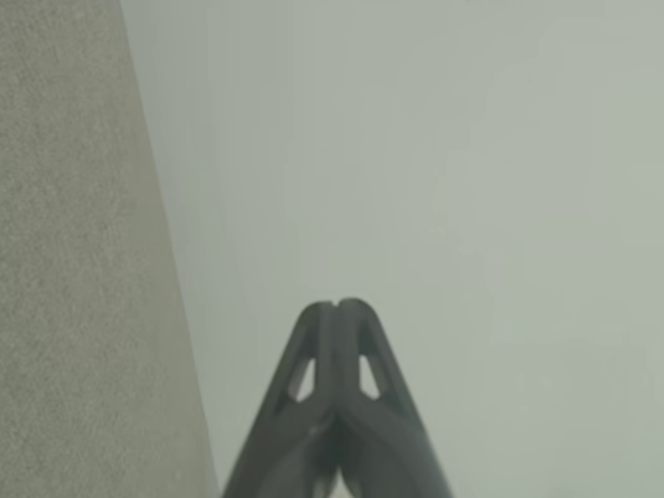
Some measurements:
The nearer to the camera, of pixel (37, 374) and pixel (425, 109), is pixel (37, 374).
In the depth comparison of pixel (272, 27) and pixel (4, 167), the closer one is pixel (4, 167).
The camera's distance to pixel (531, 19) comes out to 56.0 cm.
Pixel (53, 297) appears at a camera distance of 26.6 cm.
From the lens, pixel (410, 176) is about 64.2 cm away.
